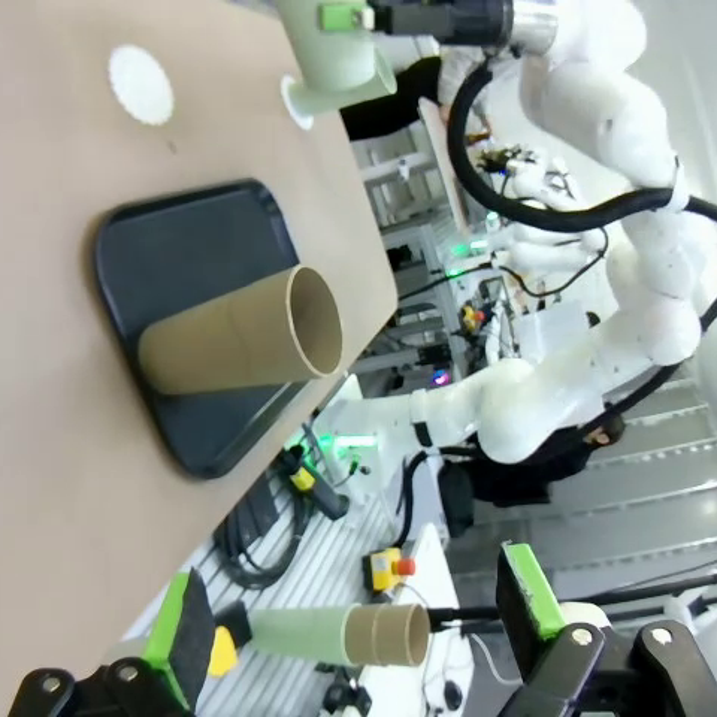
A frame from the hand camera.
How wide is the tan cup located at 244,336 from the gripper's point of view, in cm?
Best guess: 7.1 cm.
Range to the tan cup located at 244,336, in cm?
Somewhere near 36.9 cm.
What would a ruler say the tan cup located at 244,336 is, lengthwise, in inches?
Around 6.5 in long.
